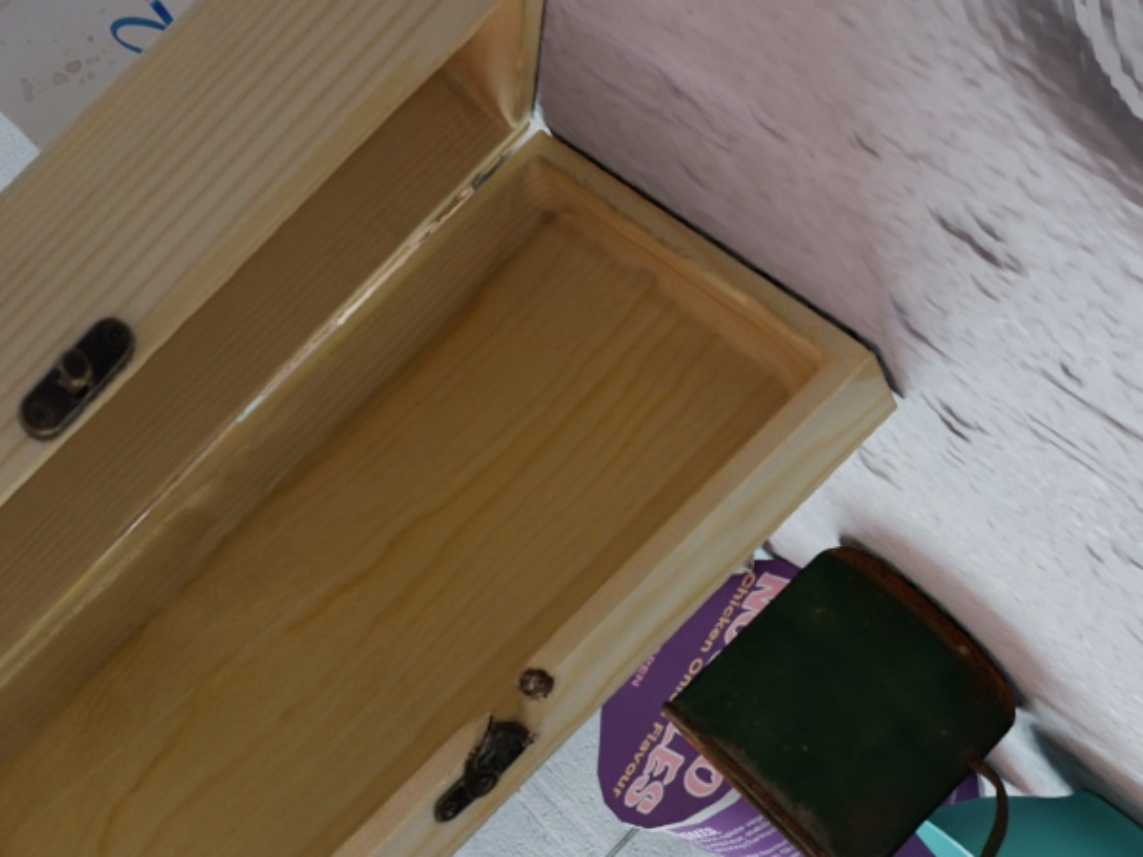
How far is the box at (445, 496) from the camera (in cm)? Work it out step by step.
Edges: (216, 553), (740, 431)
True size ≈ 21.5 cm
Size in the image = √((740 - 216)² + (553 - 431)²) = 538 px
Focal length ≈ 1750 px
Distance from the camera = focal length · true size / size in the image = 1750 · 21.5 / 538 = 69.9 cm
